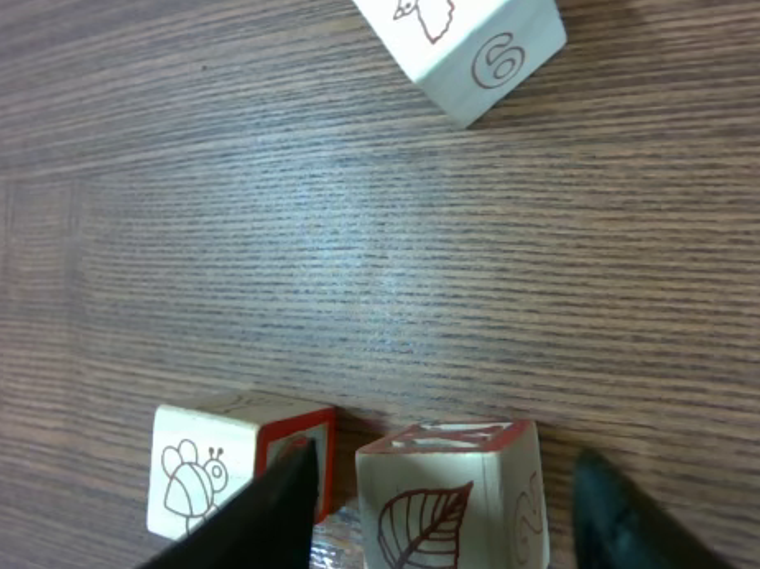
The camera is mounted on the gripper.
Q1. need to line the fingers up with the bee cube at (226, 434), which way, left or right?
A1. Left

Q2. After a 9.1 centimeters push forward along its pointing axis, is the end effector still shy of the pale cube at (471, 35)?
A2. No

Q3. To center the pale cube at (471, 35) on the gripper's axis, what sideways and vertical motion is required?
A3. 0.2 inches right, 2.8 inches up

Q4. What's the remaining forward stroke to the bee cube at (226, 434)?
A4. Roughly 0.7 inches

